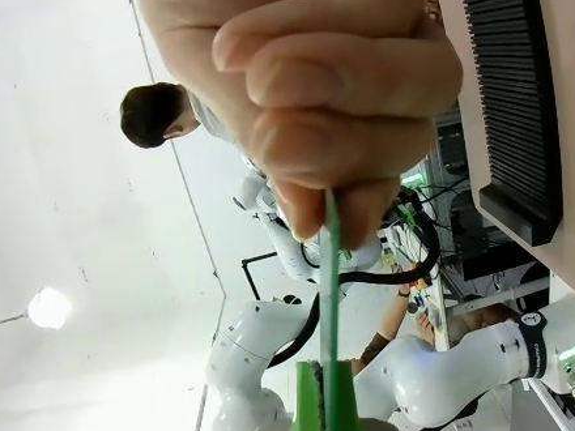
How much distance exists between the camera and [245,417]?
2.555 ft

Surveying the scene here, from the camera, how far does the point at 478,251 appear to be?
1832mm

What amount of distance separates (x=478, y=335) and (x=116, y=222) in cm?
481.3

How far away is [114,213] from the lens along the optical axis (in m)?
4.988

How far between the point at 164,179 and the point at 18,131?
1.743 metres

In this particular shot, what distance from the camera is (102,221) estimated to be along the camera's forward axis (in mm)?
4988

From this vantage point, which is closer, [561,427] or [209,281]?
[561,427]

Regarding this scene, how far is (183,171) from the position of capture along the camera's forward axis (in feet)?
16.451

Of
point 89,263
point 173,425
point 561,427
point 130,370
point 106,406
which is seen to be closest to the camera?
point 561,427

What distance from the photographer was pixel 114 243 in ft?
16.698

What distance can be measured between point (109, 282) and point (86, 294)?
0.327 metres

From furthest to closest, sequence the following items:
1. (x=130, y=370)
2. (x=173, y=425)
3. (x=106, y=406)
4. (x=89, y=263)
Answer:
(x=89, y=263) → (x=130, y=370) → (x=106, y=406) → (x=173, y=425)

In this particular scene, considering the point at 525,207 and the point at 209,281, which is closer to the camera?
the point at 525,207

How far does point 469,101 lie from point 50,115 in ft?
15.713

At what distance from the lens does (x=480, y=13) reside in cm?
58.0

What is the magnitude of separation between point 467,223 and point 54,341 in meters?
5.198

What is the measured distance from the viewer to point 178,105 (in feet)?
4.400

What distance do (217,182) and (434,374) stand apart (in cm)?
456.4

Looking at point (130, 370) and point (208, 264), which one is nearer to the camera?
point (130, 370)

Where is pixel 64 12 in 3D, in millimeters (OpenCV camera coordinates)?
(-2313, -2147, 4213)

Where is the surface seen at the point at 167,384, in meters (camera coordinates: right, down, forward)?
(-1.130, 1.556, 4.093)

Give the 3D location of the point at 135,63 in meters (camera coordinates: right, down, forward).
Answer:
(-1.575, -1.593, 4.547)

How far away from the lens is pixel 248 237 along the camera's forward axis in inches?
212.10
